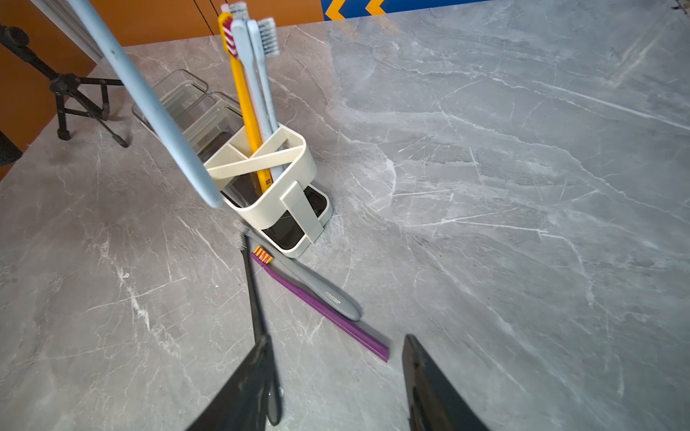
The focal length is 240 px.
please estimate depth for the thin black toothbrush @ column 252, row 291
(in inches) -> Its depth is about 10.6 in.
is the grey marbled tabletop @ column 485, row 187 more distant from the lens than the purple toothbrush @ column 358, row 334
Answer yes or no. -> yes
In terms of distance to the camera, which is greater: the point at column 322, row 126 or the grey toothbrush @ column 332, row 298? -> The farther one is the point at column 322, row 126.
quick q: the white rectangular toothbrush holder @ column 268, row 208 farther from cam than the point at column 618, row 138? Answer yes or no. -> no
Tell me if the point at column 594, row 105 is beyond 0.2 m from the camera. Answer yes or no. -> yes
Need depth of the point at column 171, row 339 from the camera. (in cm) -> Close to 26.8 cm.
